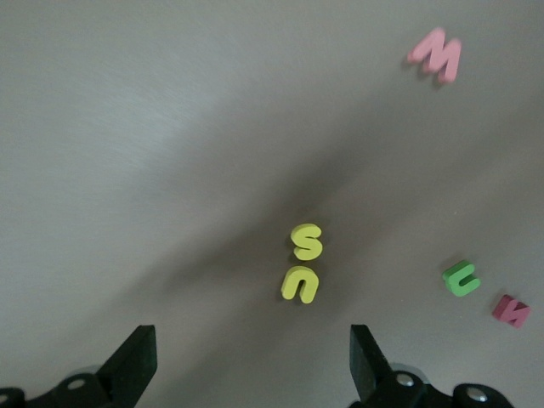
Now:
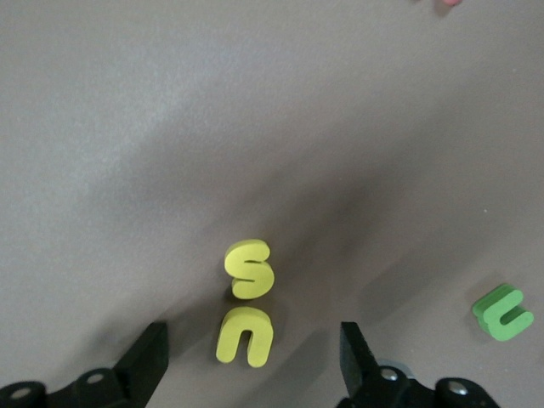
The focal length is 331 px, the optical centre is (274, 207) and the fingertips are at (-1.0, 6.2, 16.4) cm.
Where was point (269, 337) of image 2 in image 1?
[316, 285]
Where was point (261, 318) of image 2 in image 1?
[311, 273]
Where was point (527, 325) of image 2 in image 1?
[476, 287]
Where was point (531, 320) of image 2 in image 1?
[479, 283]
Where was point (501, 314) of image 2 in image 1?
[460, 279]
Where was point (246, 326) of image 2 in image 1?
[302, 277]
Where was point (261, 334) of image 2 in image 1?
[311, 283]
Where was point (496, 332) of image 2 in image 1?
[456, 291]
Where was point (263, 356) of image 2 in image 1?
[311, 296]
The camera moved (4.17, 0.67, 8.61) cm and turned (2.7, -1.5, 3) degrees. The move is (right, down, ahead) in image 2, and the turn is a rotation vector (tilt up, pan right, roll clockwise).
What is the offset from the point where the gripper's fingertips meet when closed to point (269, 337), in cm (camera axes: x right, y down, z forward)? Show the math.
In image 1: (316, 285)
Lens distortion: small
With the camera's turn undone = (316, 285) rotated by (-2.7, 1.5, -3) degrees = (330, 299)
Parallax in x = 330 − 269 = 61 px
Pixels from centre = 330 − 274 = 56 px
Depth = (focal length × move right − pixels from centre × move ahead) / parallax = (331 × 4.17 − 56 × 8.61) / 61 = (1380.27 − 482.16) / 61 = 898.11 / 61 = 14.7 cm
Right of the camera = (x − centre x) × depth / focal length = (269 − 274) × 14.7 / 331 = -0.2 cm
Down from the camera = (y − centre y) × depth / focal length = (337 − 207) × 14.7 / 331 = 5.8 cm
From the fingertips = (right, down, depth) − fingertips = (-0.2, 5.8, 14.7) − (-1.0, 6.2, 16.4) = (0.8, -0.4, -1.7) cm
Between the fingers? yes
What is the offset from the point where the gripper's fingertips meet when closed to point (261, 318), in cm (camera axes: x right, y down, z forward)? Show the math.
In image 1: (311, 273)
Lens distortion: small
With the camera's turn undone = (311, 273) rotated by (-2.7, 1.5, -3) degrees = (324, 287)
Parallax in x = 324 − 261 = 63 px
Pixels from centre = 324 − 274 = 50 px
Depth = (focal length × move right − pixels from centre × move ahead) / parallax = (331 × 4.17 − 50 × 8.61) / 63 = (1380.27 − 430.5) / 63 = 949.77 / 63 = 15.1 cm
Right of the camera = (x − centre x) × depth / focal length = (261 − 274) × 15.1 / 331 = -0.6 cm
Down from the camera = (y − centre y) × depth / focal length = (318 − 207) × 15.1 / 331 = 5.1 cm
From the fingertips = (right, down, depth) − fingertips = (-0.6, 5.1, 15.1) − (-1.0, 6.2, 16.4) = (0.4, -1.1, -1.3) cm
Between the fingers? maybe
